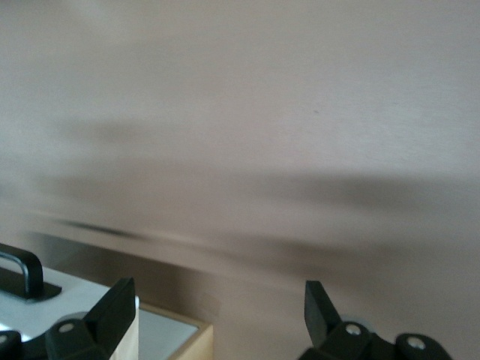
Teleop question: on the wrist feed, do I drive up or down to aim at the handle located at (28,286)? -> down
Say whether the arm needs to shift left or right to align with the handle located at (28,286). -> left
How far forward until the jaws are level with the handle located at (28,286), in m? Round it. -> about 0.09 m
